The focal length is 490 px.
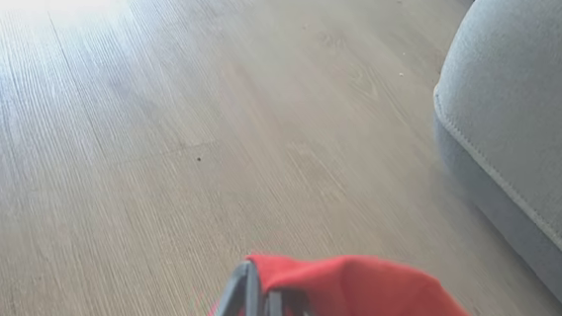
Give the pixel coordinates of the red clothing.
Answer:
(377, 315)

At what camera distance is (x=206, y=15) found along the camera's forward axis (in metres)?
0.93

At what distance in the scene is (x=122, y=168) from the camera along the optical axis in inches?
25.12

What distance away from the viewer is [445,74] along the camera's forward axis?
59.2 centimetres

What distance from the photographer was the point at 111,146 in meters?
0.66

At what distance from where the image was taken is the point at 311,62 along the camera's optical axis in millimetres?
858

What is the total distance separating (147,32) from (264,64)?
0.21 metres

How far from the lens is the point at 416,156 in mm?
721

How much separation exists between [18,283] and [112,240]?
0.354 feet

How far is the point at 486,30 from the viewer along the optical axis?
1.704ft

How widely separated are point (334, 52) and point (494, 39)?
0.40m

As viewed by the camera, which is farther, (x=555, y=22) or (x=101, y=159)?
(x=101, y=159)

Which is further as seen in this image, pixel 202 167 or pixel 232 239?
pixel 202 167

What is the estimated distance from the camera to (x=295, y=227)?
23.70 inches

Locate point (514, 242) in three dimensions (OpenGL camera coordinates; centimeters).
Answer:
(27.0, -9.9, -55.3)

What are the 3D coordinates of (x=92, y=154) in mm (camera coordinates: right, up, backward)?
(-254, 4, -650)

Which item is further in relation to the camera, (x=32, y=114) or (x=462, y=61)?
(x=32, y=114)

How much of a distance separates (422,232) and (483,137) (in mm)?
149
